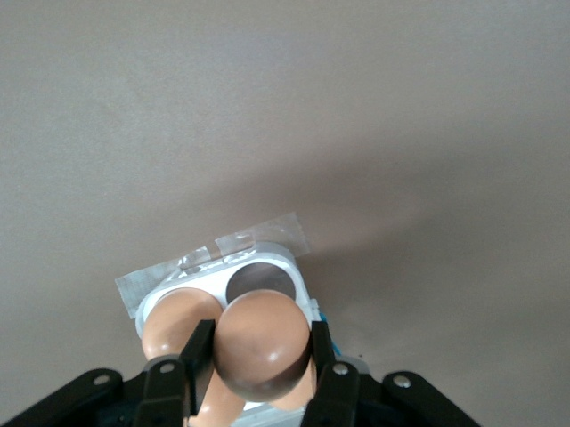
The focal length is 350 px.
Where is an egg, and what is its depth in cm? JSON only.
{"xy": [262, 353], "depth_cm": 13.6}
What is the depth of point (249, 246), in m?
0.23
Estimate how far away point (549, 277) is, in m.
0.25
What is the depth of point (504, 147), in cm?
22.8
